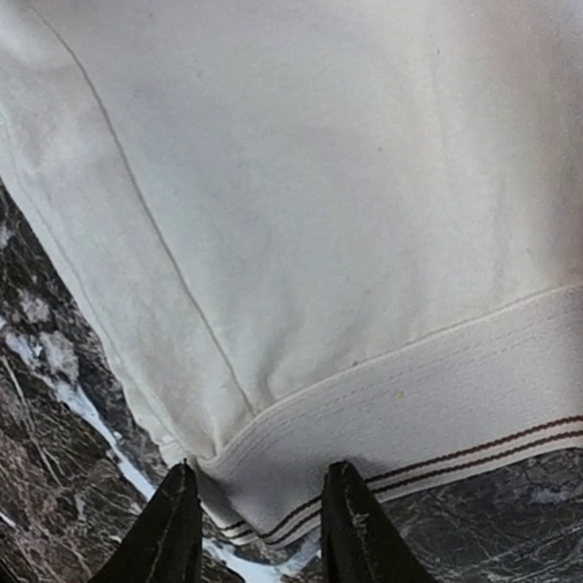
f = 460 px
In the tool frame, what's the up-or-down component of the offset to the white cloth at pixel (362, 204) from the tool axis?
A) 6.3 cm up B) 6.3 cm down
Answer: A
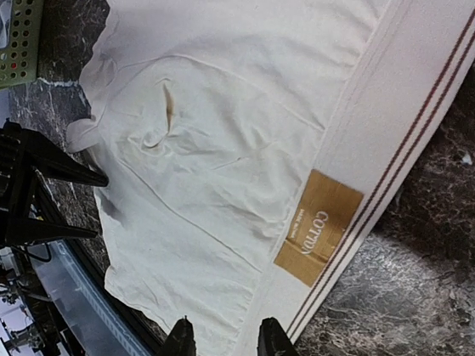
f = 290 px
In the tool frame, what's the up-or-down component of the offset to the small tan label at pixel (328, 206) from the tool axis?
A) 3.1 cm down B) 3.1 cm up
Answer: B
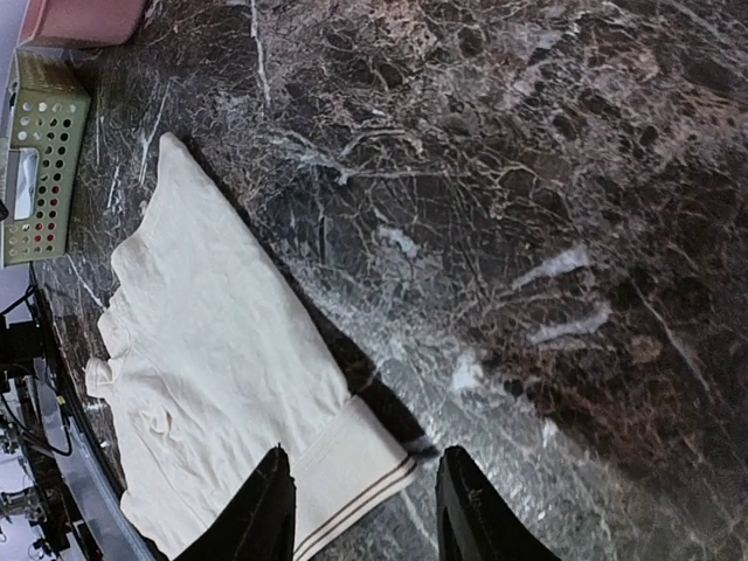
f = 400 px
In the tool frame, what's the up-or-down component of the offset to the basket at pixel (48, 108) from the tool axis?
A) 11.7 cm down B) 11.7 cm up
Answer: B
